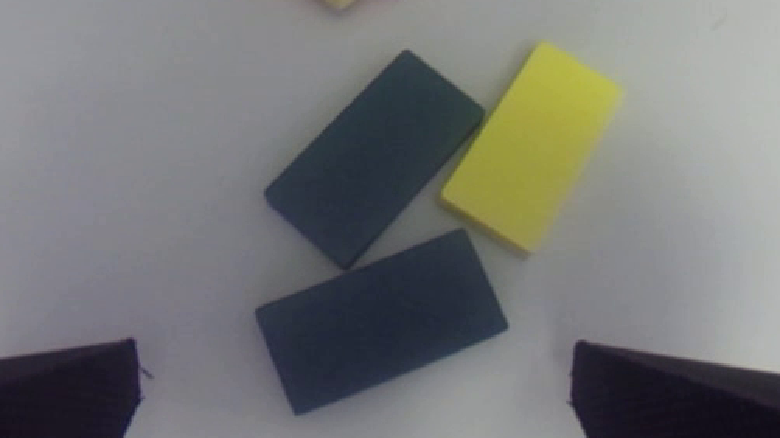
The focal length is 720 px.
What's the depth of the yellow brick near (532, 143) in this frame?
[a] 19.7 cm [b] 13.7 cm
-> b
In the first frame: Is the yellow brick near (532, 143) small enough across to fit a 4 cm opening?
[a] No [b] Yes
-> b
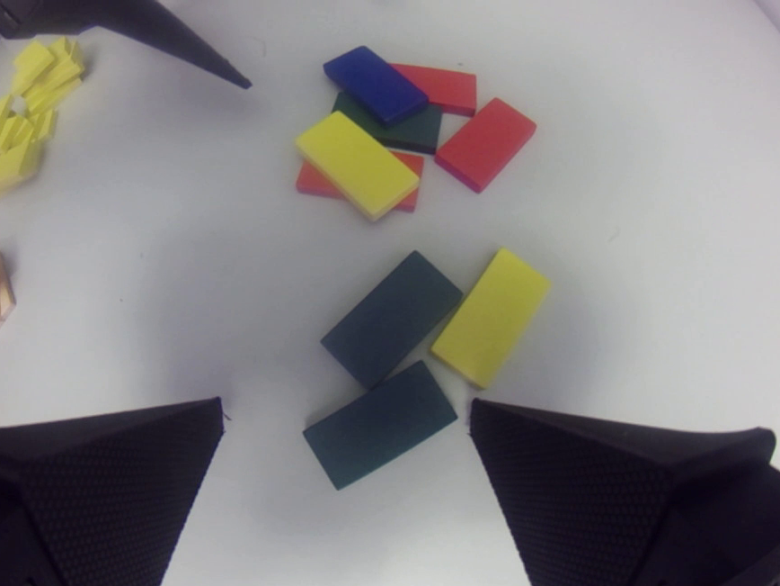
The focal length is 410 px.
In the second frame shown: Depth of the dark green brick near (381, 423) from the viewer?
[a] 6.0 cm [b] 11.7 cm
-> b
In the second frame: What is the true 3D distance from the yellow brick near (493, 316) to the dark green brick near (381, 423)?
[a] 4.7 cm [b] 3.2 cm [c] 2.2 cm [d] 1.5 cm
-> a
